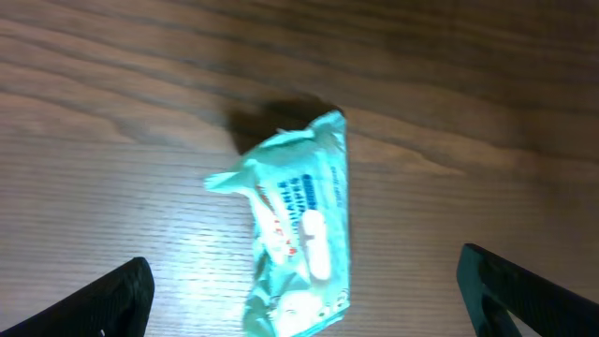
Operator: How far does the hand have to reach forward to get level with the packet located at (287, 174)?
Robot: 4.8 cm.
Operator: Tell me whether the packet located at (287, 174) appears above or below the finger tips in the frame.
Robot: Above.
